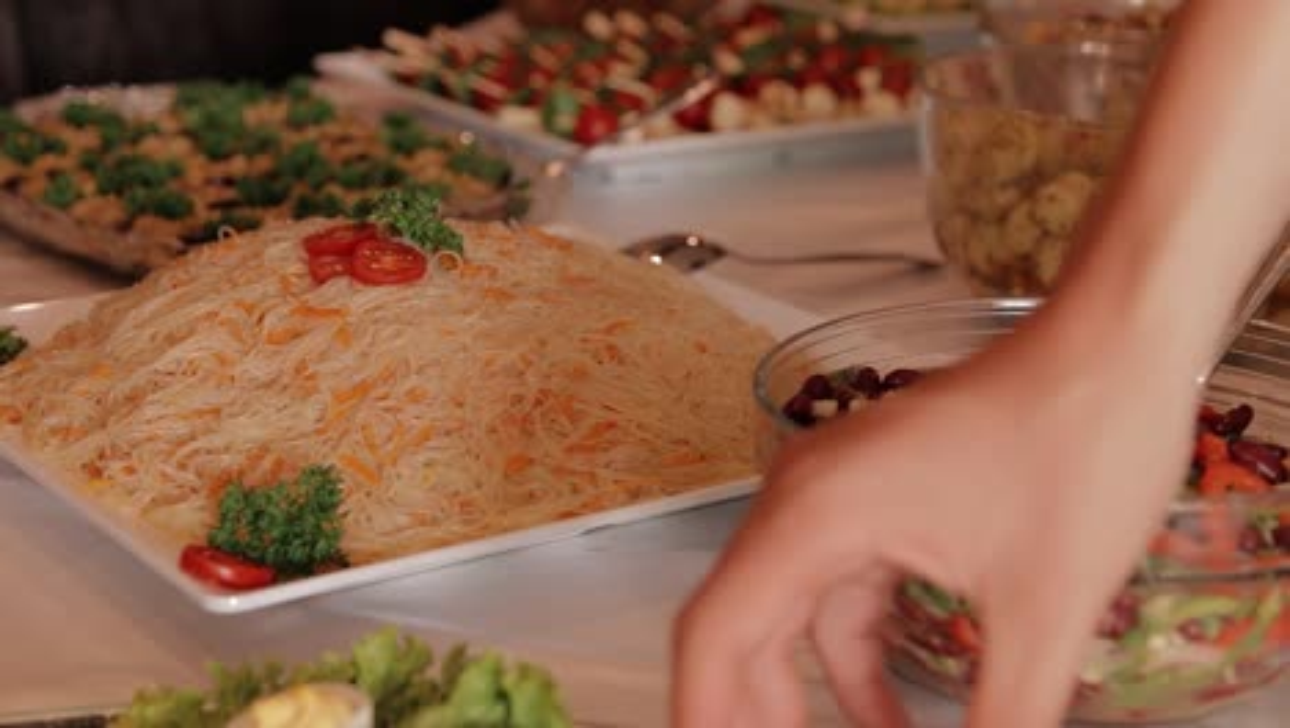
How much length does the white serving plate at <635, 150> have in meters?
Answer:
0.39 meters
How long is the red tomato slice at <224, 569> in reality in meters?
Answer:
0.04 meters
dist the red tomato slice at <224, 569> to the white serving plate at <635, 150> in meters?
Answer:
0.78 meters
